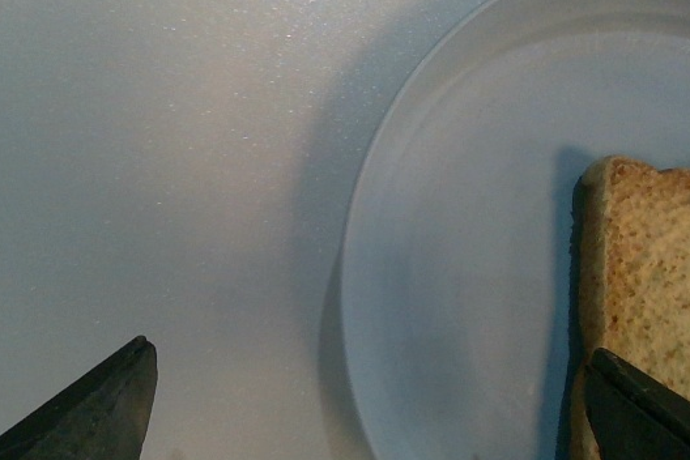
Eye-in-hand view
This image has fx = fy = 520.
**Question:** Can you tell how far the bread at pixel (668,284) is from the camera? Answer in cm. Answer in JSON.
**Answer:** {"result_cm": 14.4}

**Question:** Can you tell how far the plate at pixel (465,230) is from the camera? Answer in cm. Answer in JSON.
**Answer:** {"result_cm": 15.7}

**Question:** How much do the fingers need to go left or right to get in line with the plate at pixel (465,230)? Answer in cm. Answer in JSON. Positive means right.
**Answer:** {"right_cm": 3.5}

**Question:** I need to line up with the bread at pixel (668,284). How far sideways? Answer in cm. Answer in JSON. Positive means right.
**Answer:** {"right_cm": 8.8}

